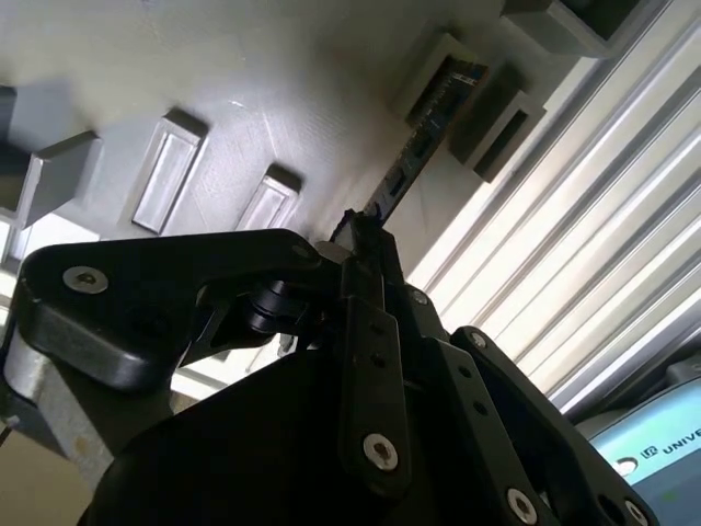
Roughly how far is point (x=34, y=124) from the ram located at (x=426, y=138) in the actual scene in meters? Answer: They're about 0.167 m apart.
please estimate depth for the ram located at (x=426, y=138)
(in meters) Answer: 0.148 m, roughly.
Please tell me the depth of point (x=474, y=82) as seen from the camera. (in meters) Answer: Looks like 0.138 m.
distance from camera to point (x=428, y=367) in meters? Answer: The camera is 0.093 m from point (x=428, y=367).
